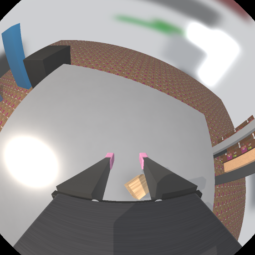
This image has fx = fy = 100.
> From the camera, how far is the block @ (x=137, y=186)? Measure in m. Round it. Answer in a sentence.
Relative to the camera, the block @ (x=137, y=186) sits at a depth of 0.18 meters.
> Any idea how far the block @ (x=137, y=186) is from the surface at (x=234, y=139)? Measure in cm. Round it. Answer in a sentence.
In the real scene, the block @ (x=137, y=186) and the surface at (x=234, y=139) are separated by 157 centimeters, point to point.
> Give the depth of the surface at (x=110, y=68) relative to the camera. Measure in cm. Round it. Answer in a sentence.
The camera is separated from the surface at (x=110, y=68) by 213 centimeters.
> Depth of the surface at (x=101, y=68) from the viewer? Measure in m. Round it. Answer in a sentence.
In this image, the depth of the surface at (x=101, y=68) is roughly 2.04 meters.
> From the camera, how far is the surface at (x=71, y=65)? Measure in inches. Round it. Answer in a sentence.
The distance between the lens and the surface at (x=71, y=65) is 16 inches.
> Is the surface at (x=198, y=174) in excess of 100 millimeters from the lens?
yes
